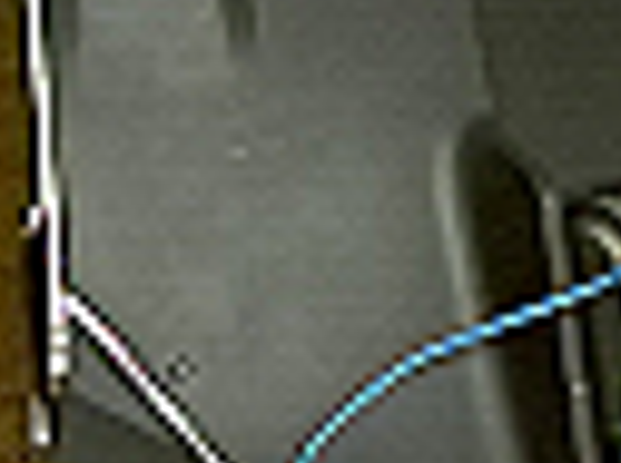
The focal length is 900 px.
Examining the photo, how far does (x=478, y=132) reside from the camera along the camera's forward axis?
1.531ft

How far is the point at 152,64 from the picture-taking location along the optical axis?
0.451m

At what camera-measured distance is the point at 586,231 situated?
40.8 cm

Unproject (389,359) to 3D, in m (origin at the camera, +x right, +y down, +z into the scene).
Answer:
(0.039, 0.061, 0.437)

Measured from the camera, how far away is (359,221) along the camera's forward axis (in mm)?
450

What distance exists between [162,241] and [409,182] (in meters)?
0.122

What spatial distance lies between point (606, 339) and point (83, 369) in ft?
0.776

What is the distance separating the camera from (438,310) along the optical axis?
0.444 meters

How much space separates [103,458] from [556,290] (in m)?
0.237

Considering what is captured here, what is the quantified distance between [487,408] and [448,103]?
0.159 m

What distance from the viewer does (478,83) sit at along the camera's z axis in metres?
0.476

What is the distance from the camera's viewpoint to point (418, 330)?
44.1 cm

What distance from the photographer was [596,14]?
0.548 metres

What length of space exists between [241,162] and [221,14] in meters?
0.078

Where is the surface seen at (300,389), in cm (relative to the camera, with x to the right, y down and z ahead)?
(-0.3, 7.2, 42.9)

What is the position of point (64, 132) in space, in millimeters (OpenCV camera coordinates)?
(-110, -47, 438)

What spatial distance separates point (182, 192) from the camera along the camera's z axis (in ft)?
1.450

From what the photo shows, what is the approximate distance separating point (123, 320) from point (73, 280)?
0.028 m
